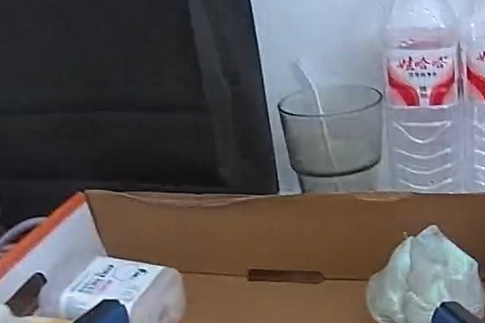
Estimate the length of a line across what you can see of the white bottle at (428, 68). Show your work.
Physical span ≈ 5.6 cm
Endpoints: (385, 70), (458, 68)
Span in pixels = √((458 - 385)² + (70 - 68)²) = 73 px
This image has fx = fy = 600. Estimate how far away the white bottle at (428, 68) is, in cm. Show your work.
Distance = focal length × physical span / span in pixels = 600 × 5.6 / 73 = 46.0 cm
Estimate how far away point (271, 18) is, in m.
0.513
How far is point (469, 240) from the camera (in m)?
0.389
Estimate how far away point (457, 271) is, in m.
0.326
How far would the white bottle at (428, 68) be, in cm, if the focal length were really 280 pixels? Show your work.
Distance = focal length × physical span / span in pixels = 280 × 5.6 / 73 = 21.5 cm
